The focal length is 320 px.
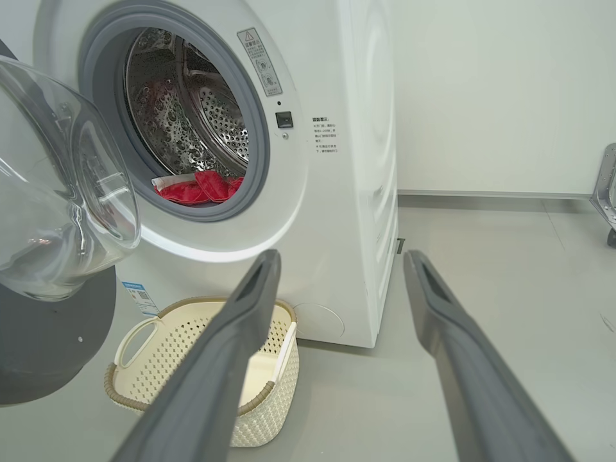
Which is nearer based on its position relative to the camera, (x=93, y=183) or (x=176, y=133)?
(x=93, y=183)

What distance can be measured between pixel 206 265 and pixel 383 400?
39.0cm

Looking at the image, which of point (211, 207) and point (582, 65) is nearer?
point (211, 207)

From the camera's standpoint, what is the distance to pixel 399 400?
19.12 inches

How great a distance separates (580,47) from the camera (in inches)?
27.75

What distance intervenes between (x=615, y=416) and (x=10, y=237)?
76.5 centimetres

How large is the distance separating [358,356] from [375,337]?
2.01 inches

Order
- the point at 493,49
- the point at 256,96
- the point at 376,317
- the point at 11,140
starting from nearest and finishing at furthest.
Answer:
1. the point at 11,140
2. the point at 256,96
3. the point at 376,317
4. the point at 493,49

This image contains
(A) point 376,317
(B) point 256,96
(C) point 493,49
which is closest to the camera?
(B) point 256,96

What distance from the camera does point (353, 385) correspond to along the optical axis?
0.528 meters

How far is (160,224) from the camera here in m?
0.607

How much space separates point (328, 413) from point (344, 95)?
47.1 centimetres

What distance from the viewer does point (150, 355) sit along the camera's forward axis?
548mm

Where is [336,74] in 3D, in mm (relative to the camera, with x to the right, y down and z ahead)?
(32, -174, 362)

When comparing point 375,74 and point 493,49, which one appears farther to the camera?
point 493,49

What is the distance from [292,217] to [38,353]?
1.064 feet

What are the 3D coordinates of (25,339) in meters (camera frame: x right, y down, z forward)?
(-0.249, 0.095, 0.278)

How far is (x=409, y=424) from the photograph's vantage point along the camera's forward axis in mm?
449

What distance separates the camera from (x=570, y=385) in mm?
446

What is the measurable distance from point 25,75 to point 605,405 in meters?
0.854

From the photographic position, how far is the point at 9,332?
26.4 centimetres

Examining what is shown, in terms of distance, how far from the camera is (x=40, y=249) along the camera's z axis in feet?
1.022

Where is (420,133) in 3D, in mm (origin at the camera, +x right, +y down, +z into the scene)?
(323, -281, 902)
